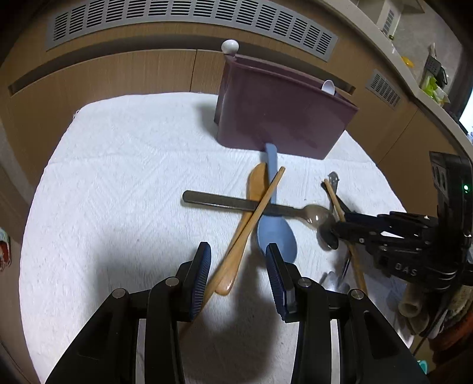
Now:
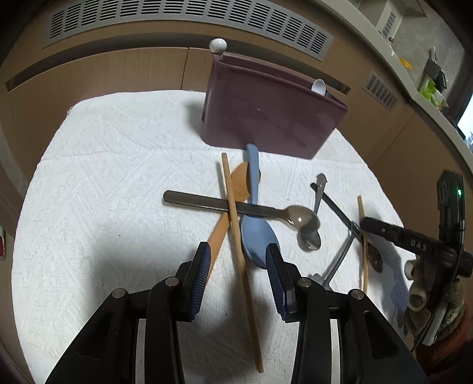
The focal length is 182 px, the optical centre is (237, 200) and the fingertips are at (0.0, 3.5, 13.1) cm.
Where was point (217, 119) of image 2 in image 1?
[232, 121]
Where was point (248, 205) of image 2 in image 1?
[267, 204]
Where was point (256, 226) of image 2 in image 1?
[273, 226]
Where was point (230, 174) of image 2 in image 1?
[248, 175]
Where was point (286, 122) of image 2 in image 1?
[298, 123]
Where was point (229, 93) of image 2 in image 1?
[245, 94]
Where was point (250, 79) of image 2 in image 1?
[264, 79]
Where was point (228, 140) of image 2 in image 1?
[243, 142]
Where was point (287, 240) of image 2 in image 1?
[307, 239]
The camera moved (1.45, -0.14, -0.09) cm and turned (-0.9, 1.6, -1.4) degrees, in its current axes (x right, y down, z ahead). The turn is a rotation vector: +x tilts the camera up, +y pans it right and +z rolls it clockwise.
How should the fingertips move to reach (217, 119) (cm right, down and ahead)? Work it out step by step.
Same point in image 1: (232, 121)
Lens distortion: too large to triangulate
Depth by eye ≈ 19.2 cm
Right of the camera ≈ -2.3 cm
Down from the camera ≈ -9.1 cm
Offset = (right, down, depth) - fingertips = (-2.3, -9.1, 19.2) - (0.0, 3.5, 13.1) = (-2.3, -12.6, 6.1) cm
Would the fingertips close on that exact spot? no
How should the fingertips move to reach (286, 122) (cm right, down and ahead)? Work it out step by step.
Same point in image 1: (298, 123)
Lens distortion: too large to triangulate
Depth by eye ≈ 20.6 cm
Right of the camera ≈ 6.1 cm
Down from the camera ≈ -9.6 cm
Offset = (right, down, depth) - fingertips = (6.1, -9.6, 20.6) - (0.0, 3.5, 13.1) = (6.1, -13.1, 7.5) cm
Would the fingertips close on that exact spot? no
